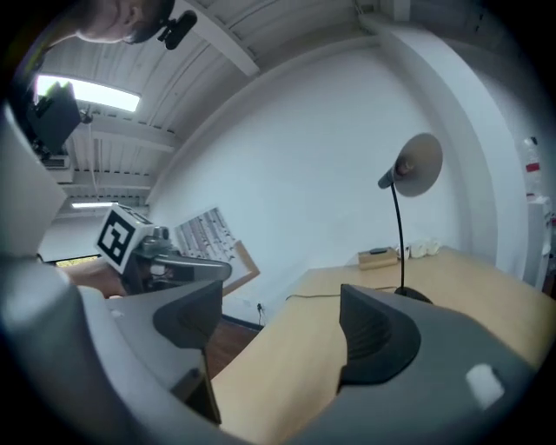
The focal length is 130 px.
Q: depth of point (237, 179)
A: Close to 123.7cm.
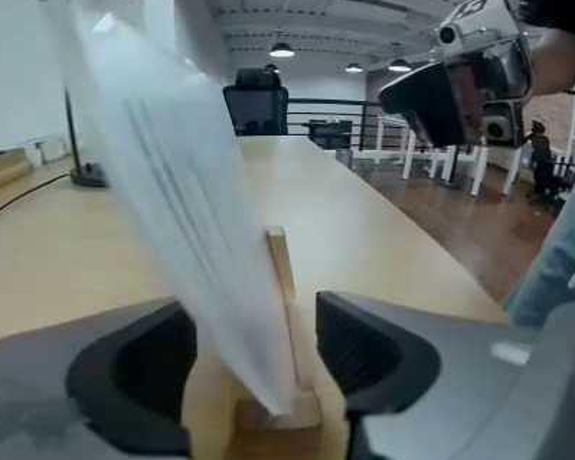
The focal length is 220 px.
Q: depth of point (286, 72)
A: Close to 391.5cm.
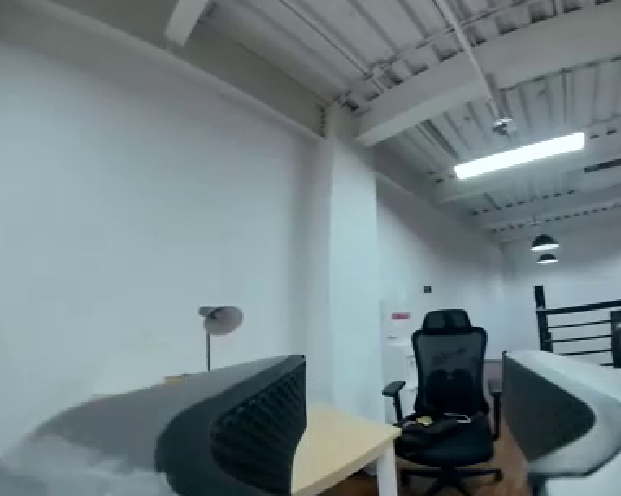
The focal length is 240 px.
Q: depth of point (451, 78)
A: Close to 125.7cm.
